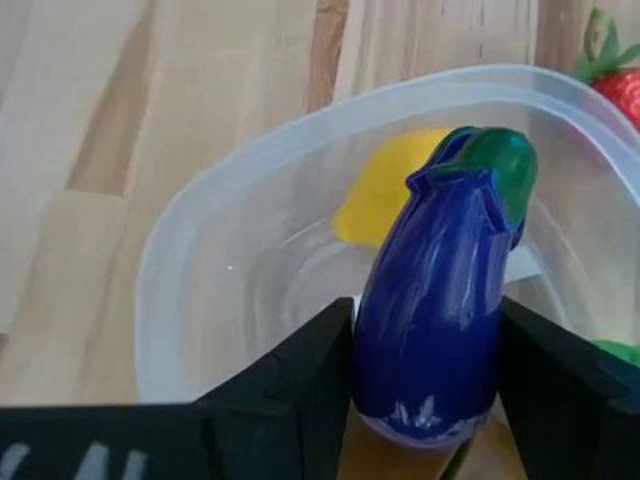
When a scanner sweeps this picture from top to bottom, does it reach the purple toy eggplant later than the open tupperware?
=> yes
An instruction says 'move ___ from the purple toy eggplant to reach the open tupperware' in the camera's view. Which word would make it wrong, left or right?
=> right
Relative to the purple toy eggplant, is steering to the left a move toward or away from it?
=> away from
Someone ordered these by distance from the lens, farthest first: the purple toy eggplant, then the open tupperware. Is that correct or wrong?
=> wrong
